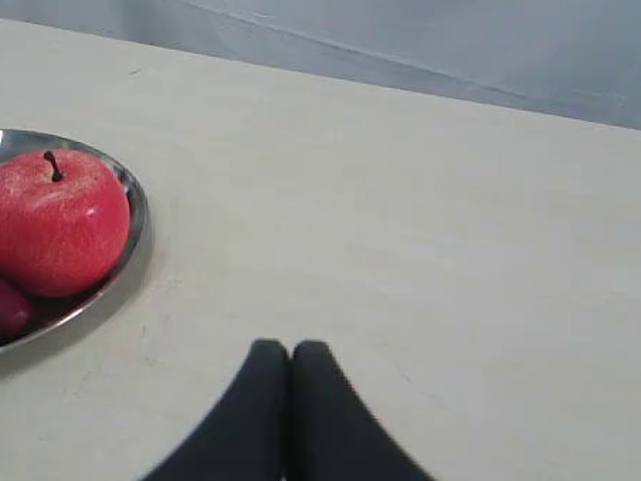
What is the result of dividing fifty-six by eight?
Fifty-six divided by eight is seven.
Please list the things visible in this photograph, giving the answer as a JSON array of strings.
["red apple-like fruit", "dark red rounded object", "round metal dish", "pale tabletop", "black gripper fingers"]
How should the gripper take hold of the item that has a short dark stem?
Gently, around its sides.
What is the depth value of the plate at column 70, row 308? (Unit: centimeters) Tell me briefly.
37.9 centimetres from the camera.
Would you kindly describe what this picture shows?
A round metal dish holding a red, apple-like fruit and a darker red object rests at the left of a pale tabletop, with the black fingers of a gripper visible at the bottom.
